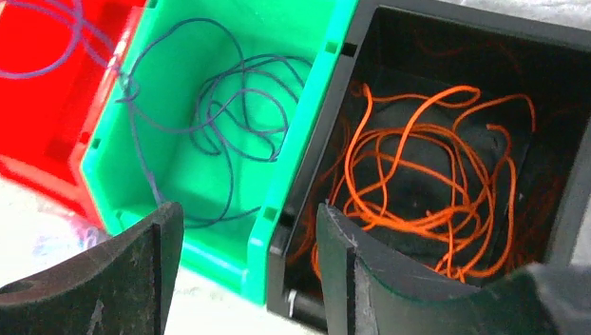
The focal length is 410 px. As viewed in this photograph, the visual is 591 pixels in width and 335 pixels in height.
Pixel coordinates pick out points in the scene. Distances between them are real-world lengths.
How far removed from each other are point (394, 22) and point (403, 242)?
0.422 feet

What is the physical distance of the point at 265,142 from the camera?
0.951ft

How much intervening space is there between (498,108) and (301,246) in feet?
0.487

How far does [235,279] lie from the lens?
0.795 feet

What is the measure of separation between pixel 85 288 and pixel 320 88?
6.17 inches

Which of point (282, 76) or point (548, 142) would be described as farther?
point (282, 76)

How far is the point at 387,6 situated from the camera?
205mm

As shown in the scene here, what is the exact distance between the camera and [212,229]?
284 millimetres

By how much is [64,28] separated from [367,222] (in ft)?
0.904

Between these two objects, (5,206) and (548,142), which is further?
(5,206)

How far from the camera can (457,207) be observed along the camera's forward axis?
9.58 inches

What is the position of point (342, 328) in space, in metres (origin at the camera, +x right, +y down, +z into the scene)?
(0.011, 0.038, 0.099)

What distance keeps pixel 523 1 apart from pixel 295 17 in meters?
0.148

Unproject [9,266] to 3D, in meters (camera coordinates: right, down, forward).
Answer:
(-0.237, 0.083, 0.324)

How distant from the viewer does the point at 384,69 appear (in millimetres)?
277

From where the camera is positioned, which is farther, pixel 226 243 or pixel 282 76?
pixel 282 76

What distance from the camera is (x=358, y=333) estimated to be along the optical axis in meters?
0.083

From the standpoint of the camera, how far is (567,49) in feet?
0.614

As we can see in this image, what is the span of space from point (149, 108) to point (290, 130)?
0.341ft

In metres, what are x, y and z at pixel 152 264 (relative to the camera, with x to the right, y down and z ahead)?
(-0.038, 0.026, 0.107)

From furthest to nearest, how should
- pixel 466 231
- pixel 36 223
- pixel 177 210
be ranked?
pixel 36 223 > pixel 466 231 > pixel 177 210

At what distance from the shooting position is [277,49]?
0.297 meters

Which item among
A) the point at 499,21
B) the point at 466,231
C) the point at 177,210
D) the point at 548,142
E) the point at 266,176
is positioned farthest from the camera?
the point at 266,176
